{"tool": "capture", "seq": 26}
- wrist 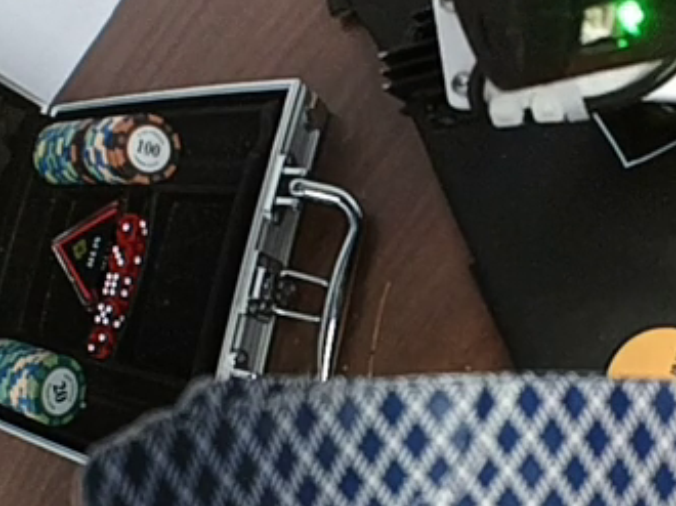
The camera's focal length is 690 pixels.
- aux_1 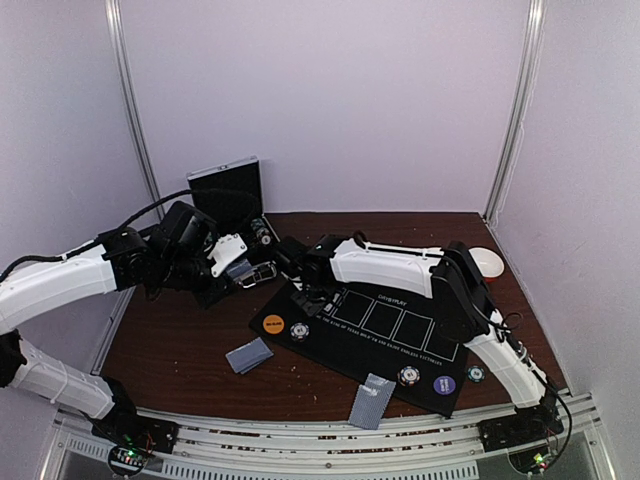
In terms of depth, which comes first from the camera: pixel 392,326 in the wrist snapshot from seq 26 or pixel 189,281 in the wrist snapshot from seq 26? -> Pixel 392,326 in the wrist snapshot from seq 26.
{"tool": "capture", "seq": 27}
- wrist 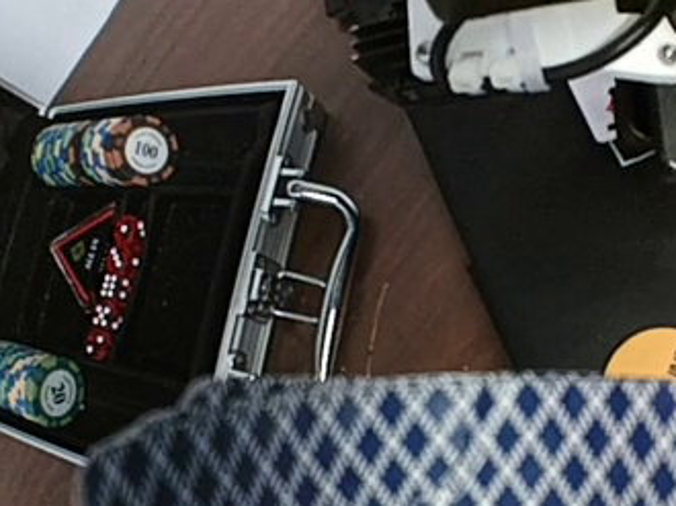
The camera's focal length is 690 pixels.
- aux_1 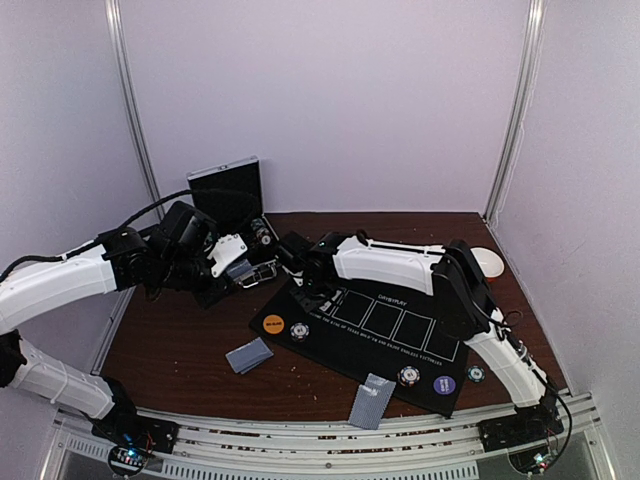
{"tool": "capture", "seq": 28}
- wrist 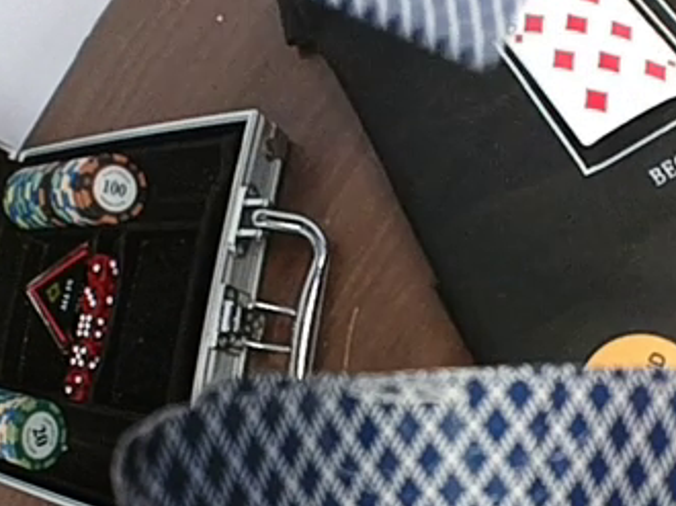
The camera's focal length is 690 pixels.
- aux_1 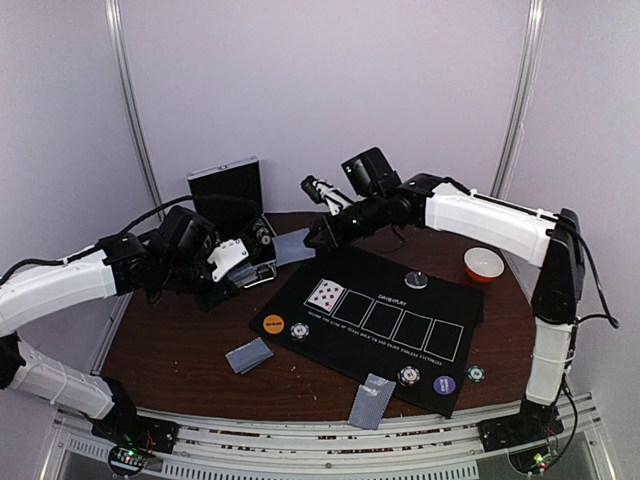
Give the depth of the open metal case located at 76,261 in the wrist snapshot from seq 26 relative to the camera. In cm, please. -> About 40.6 cm.
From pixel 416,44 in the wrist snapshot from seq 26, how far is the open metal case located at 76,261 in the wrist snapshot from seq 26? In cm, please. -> About 28.7 cm.
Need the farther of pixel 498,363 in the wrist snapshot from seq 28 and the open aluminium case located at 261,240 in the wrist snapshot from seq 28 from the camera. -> The open aluminium case located at 261,240 in the wrist snapshot from seq 28.
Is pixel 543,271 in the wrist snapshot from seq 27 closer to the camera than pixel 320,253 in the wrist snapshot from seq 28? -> Yes.
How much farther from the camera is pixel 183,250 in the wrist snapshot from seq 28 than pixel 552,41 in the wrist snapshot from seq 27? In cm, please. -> 19.8 cm.
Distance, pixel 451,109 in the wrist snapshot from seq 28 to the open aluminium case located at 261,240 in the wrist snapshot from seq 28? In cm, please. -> About 10.6 cm.
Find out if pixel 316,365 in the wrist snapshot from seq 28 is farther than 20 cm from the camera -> Yes.
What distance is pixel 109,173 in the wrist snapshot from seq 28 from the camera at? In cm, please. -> About 37.8 cm.
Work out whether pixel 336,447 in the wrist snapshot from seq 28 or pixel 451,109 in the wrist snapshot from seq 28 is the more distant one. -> Pixel 451,109 in the wrist snapshot from seq 28.
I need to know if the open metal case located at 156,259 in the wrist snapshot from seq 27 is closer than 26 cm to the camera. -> No.
